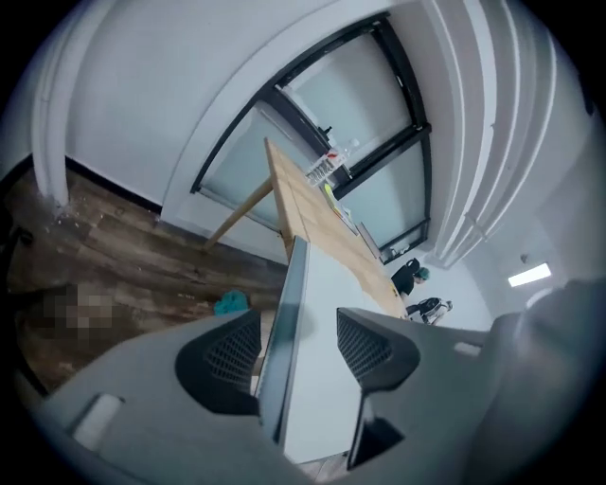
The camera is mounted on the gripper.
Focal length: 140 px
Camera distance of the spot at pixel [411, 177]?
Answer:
About 1282 mm.
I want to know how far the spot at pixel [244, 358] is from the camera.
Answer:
Looks like 71 mm.
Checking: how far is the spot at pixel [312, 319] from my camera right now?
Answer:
121 mm or so.
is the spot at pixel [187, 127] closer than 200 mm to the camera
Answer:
No
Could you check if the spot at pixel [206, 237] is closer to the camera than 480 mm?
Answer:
No
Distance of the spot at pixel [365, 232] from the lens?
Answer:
Estimated at 956 mm.
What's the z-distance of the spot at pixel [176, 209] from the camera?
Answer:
About 653 mm.
